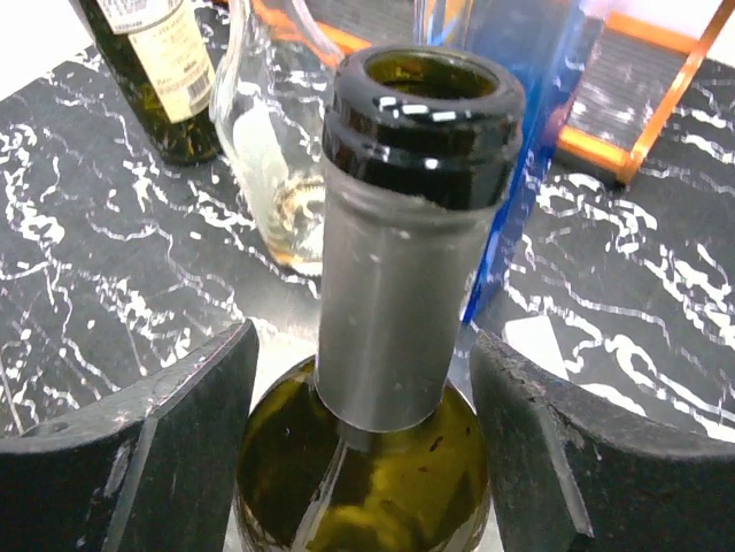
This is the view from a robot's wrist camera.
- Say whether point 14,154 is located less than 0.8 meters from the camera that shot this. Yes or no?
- Yes.
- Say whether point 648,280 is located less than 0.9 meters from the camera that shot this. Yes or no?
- Yes.
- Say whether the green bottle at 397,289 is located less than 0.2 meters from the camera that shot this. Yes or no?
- Yes.
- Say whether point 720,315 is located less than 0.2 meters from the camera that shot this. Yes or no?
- No.
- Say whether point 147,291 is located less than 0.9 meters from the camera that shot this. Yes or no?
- Yes.
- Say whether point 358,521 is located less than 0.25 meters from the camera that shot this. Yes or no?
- Yes.
